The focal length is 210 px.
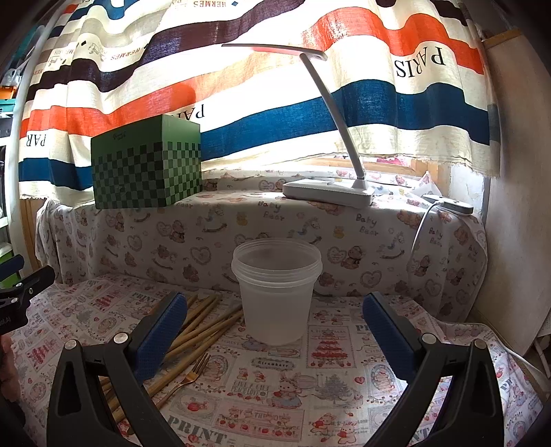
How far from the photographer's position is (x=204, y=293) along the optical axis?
319 mm

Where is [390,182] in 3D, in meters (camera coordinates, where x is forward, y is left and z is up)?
(0.374, -0.231, 0.100)

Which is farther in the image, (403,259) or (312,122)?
(312,122)

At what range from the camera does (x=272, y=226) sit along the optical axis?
287 mm

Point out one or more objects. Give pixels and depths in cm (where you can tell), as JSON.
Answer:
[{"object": "cable", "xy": [420, 226]}, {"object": "clear plastic tub", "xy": [276, 292]}, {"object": "gold fork", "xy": [191, 376], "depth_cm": 16.5}, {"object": "green checkered box", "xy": [146, 164], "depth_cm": 24.8}, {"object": "white desk lamp", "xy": [327, 189], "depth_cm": 27.5}]

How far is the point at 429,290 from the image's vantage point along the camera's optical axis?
28.5 cm

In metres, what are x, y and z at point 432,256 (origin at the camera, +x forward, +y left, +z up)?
(0.276, -0.256, -0.040)

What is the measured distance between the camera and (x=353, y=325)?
0.250m

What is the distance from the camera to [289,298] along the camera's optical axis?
0.647ft

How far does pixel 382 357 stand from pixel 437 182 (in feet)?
1.214

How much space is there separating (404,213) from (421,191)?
0.129 metres

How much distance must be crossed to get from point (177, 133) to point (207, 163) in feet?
0.381

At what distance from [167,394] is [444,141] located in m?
0.431

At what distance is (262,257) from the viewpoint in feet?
0.859

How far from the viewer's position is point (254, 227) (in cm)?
28.8

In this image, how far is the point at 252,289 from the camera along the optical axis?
19.8 cm

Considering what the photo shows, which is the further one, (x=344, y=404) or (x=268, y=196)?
(x=268, y=196)

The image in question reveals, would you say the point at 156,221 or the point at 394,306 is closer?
the point at 394,306
